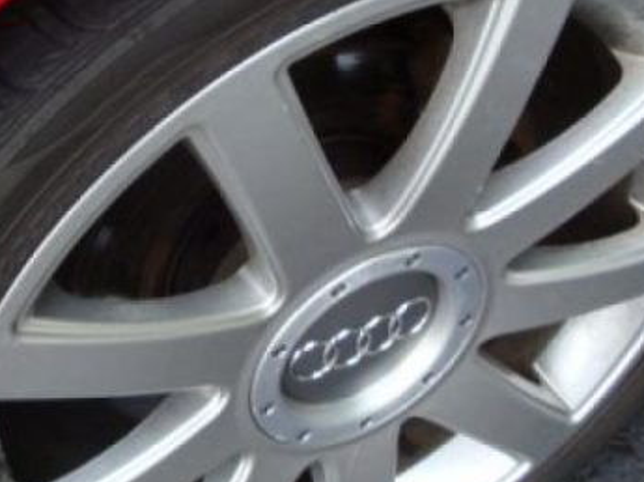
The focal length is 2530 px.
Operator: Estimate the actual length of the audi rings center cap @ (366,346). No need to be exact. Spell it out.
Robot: fifteen centimetres
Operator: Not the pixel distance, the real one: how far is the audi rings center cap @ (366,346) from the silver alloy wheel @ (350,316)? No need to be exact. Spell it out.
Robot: three centimetres
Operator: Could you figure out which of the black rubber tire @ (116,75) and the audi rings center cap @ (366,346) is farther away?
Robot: the audi rings center cap
